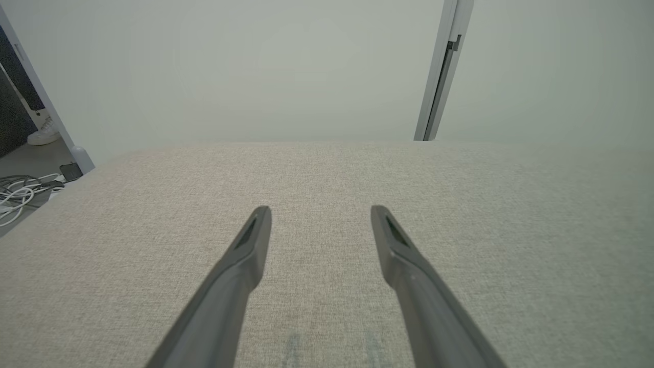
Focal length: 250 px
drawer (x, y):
Not in this picture.
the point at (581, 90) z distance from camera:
60.9 centimeters.
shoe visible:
Yes.
